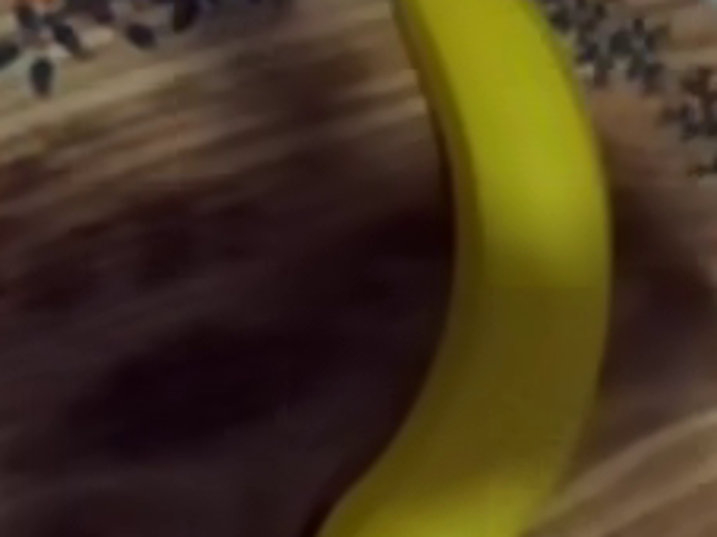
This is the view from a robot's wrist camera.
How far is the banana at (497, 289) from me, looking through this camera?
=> around 0.229 m
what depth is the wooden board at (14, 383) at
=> around 0.257 m
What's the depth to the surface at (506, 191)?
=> around 0.228 m
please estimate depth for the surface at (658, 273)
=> around 0.261 m
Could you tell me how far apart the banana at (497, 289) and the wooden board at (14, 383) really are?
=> around 0.106 m
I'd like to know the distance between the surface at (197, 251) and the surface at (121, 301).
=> around 0.019 m
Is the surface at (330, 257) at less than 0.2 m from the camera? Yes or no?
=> no
